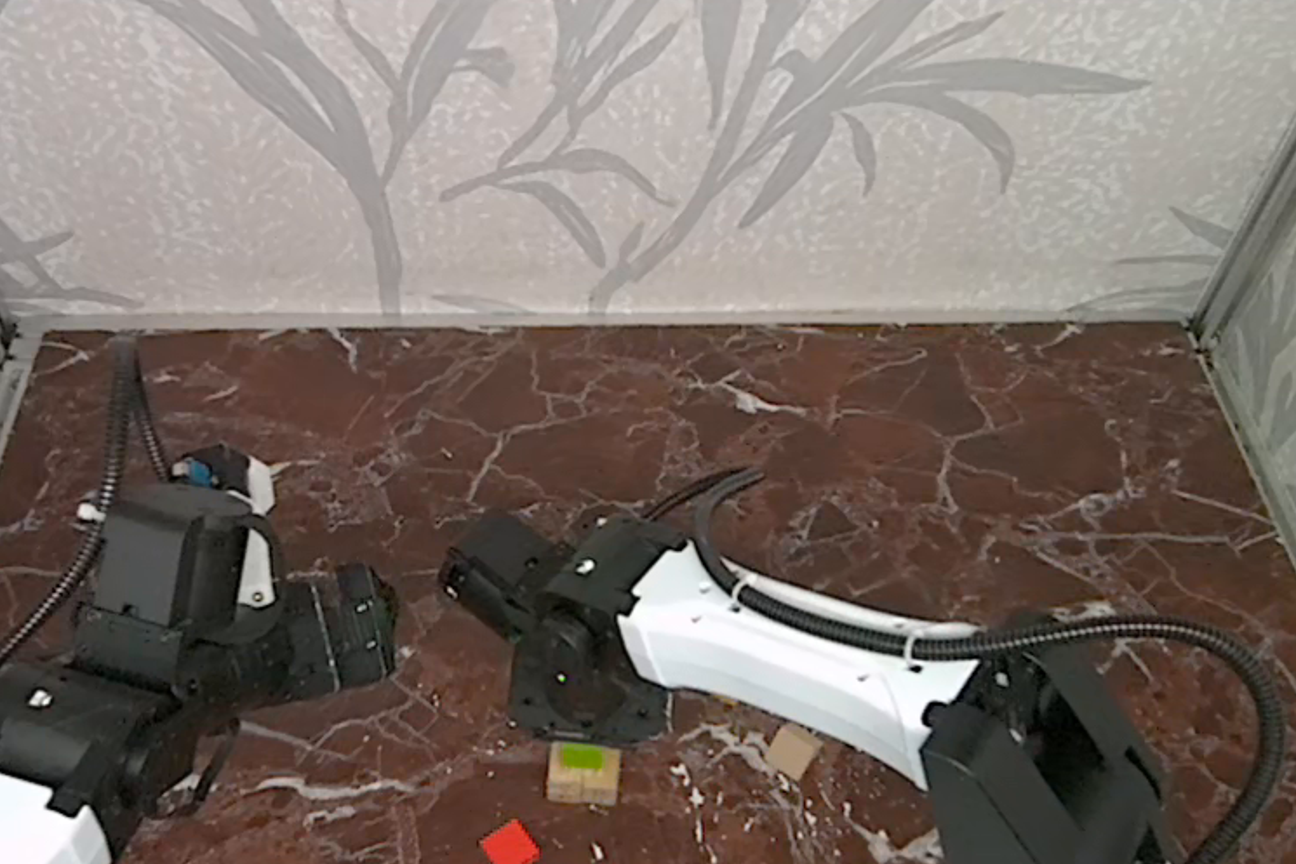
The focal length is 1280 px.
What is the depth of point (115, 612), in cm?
58.2
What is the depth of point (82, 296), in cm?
126.2
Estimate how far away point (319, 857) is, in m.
0.91
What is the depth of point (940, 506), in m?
1.11
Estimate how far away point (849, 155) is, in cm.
115.1
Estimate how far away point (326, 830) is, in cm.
91.5
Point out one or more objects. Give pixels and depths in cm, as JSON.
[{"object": "grooved natural wood block", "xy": [574, 772], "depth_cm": 91.3}, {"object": "red cube", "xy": [510, 845], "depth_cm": 90.4}]
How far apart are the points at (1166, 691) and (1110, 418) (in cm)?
28.5
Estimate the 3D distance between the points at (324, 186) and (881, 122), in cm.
49.9
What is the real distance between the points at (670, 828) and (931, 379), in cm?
51.8
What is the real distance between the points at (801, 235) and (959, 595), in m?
0.38
